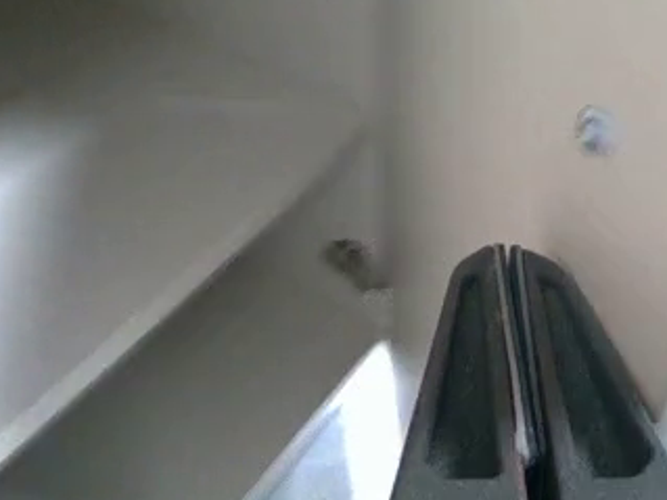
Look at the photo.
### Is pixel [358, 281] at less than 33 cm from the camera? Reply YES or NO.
NO

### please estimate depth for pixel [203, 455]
67.1 cm

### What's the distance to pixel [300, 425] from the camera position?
70.0 cm

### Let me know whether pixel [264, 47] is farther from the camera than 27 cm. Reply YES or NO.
YES

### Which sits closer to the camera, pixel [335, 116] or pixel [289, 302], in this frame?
pixel [335, 116]

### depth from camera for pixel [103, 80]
56.9 cm

